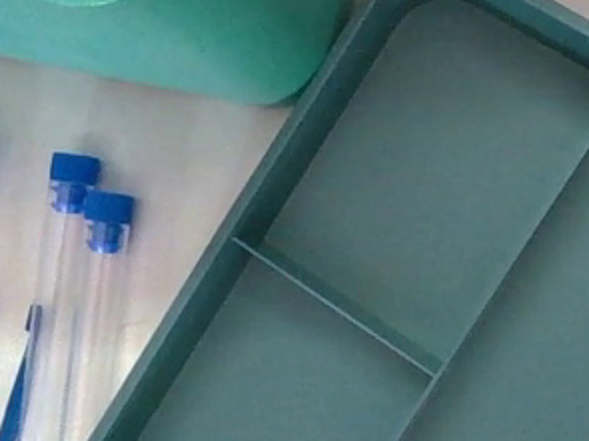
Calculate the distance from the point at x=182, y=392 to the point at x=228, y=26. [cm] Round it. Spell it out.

Fourteen centimetres

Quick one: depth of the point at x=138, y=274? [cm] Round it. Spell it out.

Twenty-seven centimetres

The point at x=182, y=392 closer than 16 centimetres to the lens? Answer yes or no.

No

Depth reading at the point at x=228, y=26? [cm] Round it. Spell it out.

Eighteen centimetres

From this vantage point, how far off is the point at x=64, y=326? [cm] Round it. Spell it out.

Twenty-eight centimetres

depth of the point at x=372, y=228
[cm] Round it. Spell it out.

Twenty-five centimetres

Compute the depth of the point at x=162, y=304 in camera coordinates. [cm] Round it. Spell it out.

Twenty-seven centimetres

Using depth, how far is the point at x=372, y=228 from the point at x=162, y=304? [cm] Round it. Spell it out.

Eight centimetres

